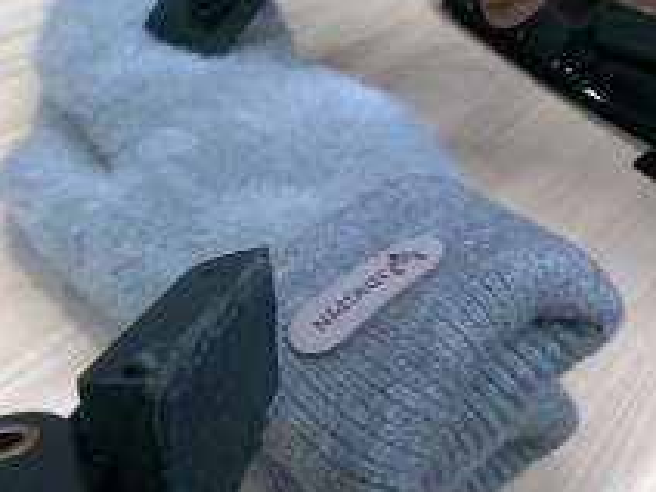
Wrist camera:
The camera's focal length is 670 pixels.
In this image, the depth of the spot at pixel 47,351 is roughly 215 millimetres.
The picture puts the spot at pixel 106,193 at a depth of 199 millimetres.
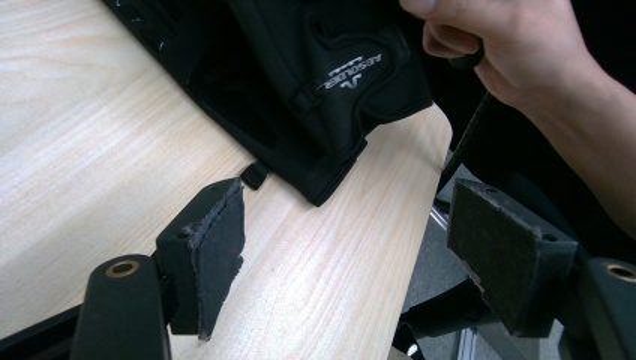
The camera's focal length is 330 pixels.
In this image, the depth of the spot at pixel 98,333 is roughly 47 millimetres.
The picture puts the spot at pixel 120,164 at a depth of 160 millimetres.
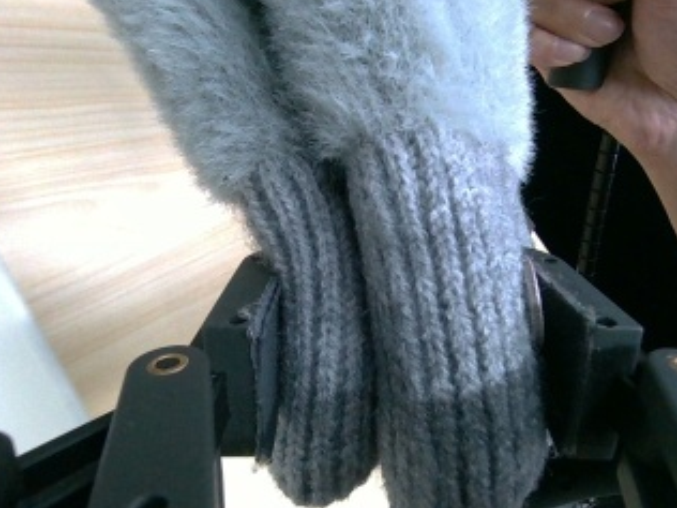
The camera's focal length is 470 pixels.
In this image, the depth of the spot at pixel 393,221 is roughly 75 millimetres.
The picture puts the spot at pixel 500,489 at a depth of 72 millimetres.
